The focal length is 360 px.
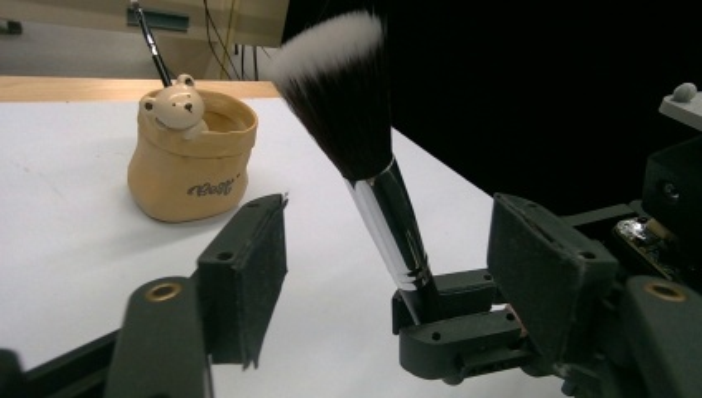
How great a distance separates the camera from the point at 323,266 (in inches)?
11.14

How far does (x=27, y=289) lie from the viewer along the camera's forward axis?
0.631 feet

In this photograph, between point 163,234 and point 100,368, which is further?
point 163,234

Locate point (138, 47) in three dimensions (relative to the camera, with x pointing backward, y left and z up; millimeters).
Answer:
(-1955, 1171, 829)

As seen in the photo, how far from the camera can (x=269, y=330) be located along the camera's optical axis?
0.730ft

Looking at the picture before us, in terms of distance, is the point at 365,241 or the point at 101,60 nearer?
the point at 365,241

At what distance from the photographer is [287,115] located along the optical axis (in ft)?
1.578

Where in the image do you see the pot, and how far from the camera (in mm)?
[189, 166], 238 mm

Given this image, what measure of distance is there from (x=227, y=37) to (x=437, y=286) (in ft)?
5.303

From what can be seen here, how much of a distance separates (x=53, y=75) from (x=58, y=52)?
0.826ft

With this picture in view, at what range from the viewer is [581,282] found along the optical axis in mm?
69

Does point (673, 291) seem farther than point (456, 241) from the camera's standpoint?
No

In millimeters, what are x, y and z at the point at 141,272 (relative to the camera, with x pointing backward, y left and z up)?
(-223, 131, -46)

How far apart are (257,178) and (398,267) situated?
263 millimetres

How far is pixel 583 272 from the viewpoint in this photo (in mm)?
69

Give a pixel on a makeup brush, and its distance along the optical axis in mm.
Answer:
(346, 100), 71 mm

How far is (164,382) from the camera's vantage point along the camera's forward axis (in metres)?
0.047

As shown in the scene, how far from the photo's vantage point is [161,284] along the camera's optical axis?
0.068 m

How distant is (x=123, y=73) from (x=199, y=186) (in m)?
1.795
